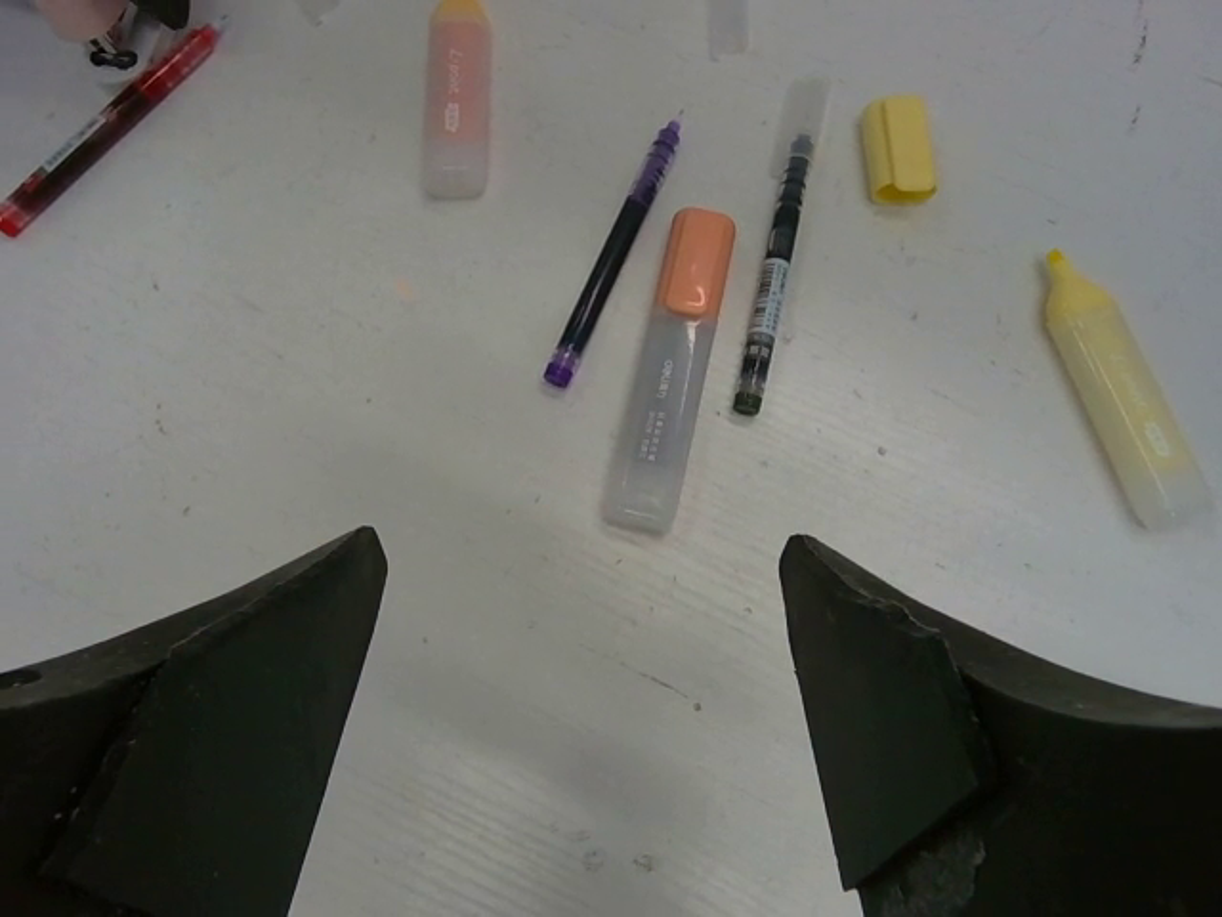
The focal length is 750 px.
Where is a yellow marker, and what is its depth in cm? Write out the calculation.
Location: (1142, 440)
Edge pixels: (1054, 251), (1180, 519)
Apparent span = √((1180 - 1054)² + (519 - 251)²) = 296 px
Actual span ≈ 10.2 cm
Distance = focal length × actual span / apparent span = 750 × 10.2 / 296 = 25.8 cm
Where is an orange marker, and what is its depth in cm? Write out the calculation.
Location: (455, 151)
Edge pixels: (426, 99), (489, 99)
Apparent span = 489 - 426 = 63 px
Actual span ≈ 2.4 cm
Distance = focal length × actual span / apparent span = 750 × 2.4 / 63 = 28.6 cm
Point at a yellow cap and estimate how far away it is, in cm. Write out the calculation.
Location: (902, 172)
Edge pixels: (865, 154), (931, 146)
Apparent span = √((931 - 865)² + (154 - 146)²) = 66 px
Actual span ≈ 2.3 cm
Distance = focal length × actual span / apparent span = 750 × 2.3 / 66 = 26.1 cm
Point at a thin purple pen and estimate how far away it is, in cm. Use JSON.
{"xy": [579, 329], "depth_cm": 26.3}
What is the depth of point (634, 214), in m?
0.275
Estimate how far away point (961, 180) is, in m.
0.285
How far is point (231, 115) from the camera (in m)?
0.298
